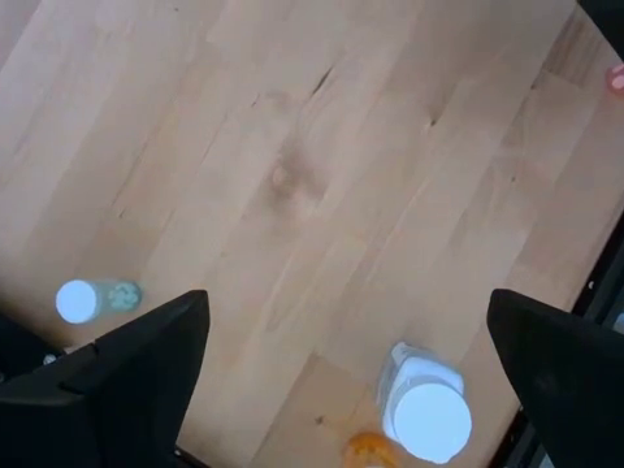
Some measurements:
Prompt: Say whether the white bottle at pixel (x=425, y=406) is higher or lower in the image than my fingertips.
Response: lower

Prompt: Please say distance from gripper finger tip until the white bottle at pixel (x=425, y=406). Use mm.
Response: 134 mm

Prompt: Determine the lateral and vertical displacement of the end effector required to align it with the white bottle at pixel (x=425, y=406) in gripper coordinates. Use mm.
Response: 50 mm to the right, then 98 mm down

